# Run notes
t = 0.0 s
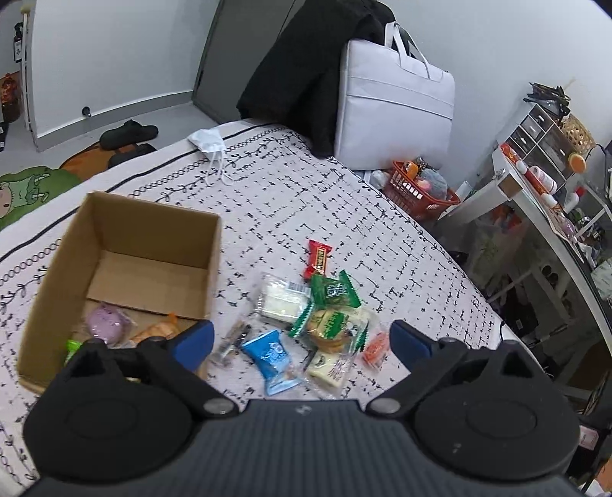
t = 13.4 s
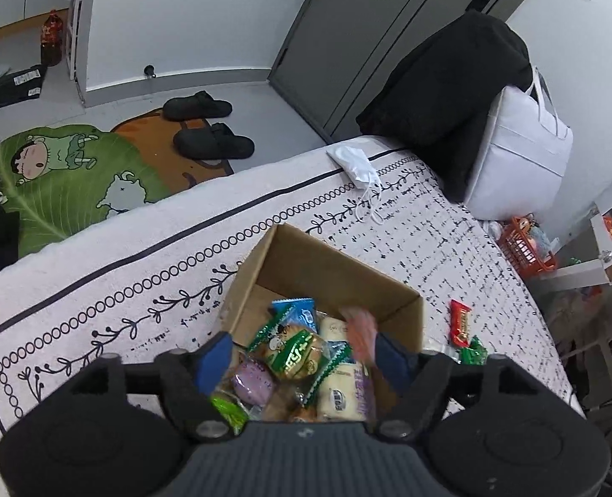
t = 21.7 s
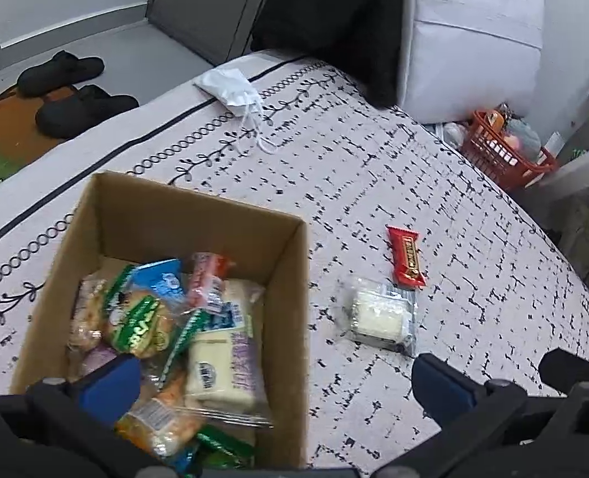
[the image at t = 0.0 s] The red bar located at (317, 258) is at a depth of 0.383 m.
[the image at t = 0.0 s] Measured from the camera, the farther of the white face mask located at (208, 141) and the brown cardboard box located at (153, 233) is the white face mask.
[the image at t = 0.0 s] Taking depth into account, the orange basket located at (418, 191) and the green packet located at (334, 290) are 0.315 m apart.
